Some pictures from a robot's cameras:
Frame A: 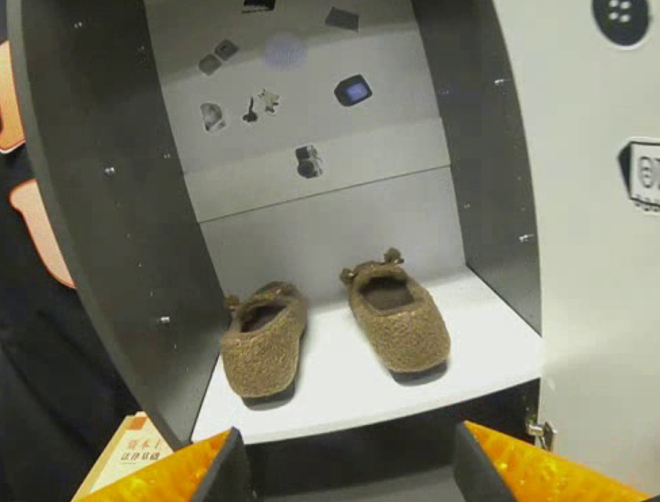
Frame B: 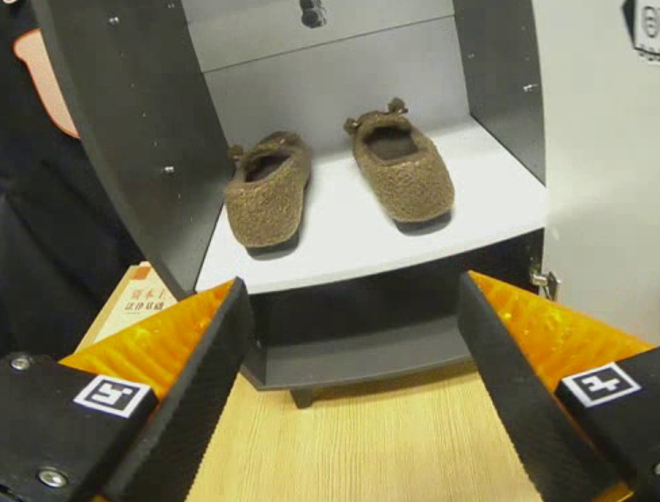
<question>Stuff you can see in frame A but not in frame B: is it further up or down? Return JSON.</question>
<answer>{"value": "up"}</answer>
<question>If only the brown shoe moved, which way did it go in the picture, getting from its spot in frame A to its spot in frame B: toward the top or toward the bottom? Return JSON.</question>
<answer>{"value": "toward the top"}</answer>
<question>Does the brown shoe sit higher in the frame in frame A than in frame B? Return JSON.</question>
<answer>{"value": "no"}</answer>
